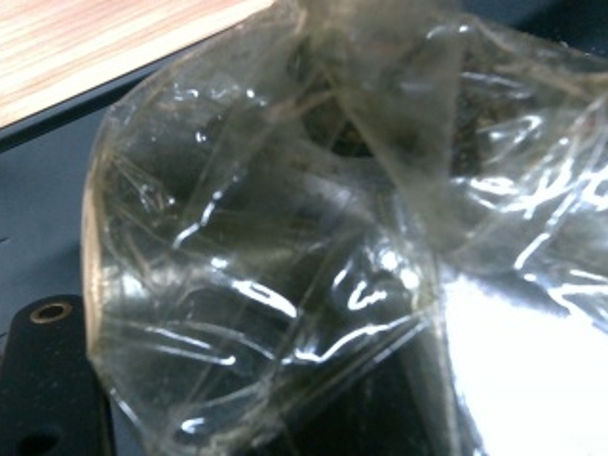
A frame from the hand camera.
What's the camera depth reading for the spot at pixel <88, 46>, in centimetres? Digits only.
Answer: 22.7
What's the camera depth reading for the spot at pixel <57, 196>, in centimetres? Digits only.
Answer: 17.7
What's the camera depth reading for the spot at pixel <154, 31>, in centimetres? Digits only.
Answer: 22.9
